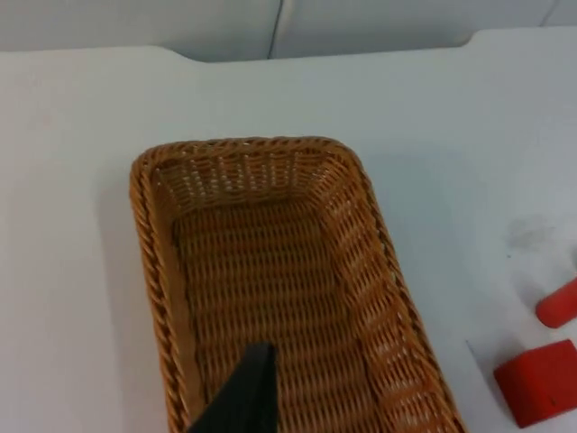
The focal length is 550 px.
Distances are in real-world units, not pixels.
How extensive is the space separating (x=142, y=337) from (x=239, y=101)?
26.9 cm

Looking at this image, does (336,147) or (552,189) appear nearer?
(336,147)

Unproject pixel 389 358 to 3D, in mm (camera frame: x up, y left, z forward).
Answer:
(-97, -72, 409)

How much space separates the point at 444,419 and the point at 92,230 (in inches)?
11.91

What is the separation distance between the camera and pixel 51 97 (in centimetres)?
51.4

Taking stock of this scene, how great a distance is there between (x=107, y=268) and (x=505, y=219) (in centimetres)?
38.6

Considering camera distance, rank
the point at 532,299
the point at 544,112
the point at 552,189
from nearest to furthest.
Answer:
the point at 532,299
the point at 552,189
the point at 544,112

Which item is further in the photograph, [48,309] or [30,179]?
[30,179]

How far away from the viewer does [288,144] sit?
46.1 cm

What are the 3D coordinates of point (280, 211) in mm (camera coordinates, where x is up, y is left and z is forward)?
(13, 10, 492)

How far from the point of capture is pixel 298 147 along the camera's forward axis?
46.3 centimetres

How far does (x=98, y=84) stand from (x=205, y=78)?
0.105 meters

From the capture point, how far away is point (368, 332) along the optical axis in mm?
429

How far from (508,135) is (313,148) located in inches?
11.33

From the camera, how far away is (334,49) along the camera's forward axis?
26.74 inches

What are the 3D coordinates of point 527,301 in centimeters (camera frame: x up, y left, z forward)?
(-7.0, -21.8, 51.5)

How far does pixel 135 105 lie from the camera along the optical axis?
53.4cm

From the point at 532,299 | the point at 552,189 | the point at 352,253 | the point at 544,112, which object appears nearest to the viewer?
the point at 352,253

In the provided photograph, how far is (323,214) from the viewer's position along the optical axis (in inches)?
19.39

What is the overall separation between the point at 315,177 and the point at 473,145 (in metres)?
0.227

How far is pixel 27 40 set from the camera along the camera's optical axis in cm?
52.2

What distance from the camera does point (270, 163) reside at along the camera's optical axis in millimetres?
467

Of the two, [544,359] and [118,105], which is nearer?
[544,359]
